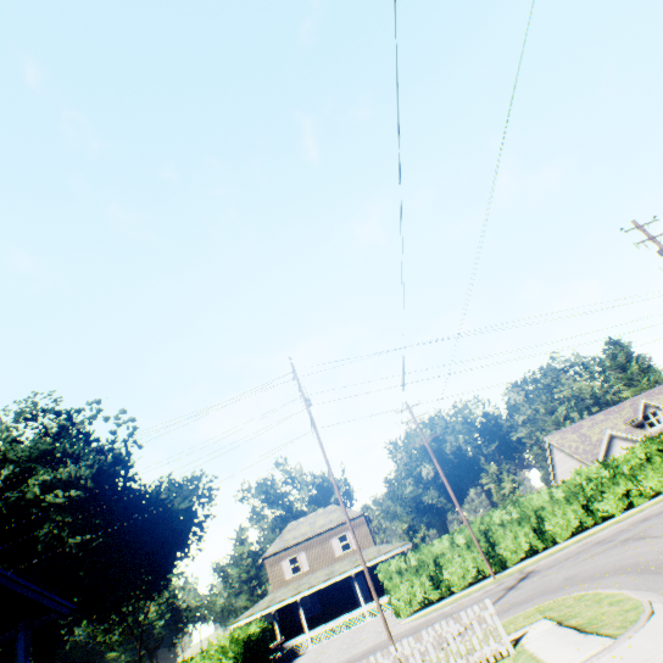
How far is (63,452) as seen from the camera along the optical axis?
4799cm

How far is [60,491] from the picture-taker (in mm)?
41032

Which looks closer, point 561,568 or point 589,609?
point 589,609

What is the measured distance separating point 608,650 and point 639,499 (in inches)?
900

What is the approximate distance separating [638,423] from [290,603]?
1473 inches

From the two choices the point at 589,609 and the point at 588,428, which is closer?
the point at 589,609

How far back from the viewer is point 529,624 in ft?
36.3

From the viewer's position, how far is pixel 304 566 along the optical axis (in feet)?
119

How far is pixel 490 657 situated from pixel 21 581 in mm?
11298

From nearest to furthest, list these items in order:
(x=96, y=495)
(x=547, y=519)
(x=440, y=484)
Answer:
(x=547, y=519), (x=96, y=495), (x=440, y=484)

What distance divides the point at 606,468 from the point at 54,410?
58.1 meters

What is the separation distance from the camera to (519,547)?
23.9 meters

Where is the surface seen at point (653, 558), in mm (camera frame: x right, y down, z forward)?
(10546, 7443, 12009)

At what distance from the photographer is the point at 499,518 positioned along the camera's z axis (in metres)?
25.1

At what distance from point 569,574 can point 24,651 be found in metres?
17.9

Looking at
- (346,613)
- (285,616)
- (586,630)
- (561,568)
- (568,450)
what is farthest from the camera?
(568,450)

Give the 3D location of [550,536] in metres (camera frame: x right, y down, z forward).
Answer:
(14.23, 13.35, 24.20)

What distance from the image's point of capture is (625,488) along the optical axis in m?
24.9

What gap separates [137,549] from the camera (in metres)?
50.2

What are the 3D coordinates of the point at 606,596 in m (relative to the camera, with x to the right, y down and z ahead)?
(7.72, 7.45, 10.34)

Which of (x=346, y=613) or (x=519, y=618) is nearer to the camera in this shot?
(x=519, y=618)

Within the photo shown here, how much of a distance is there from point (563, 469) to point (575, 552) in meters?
25.3

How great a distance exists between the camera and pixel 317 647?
29390 millimetres
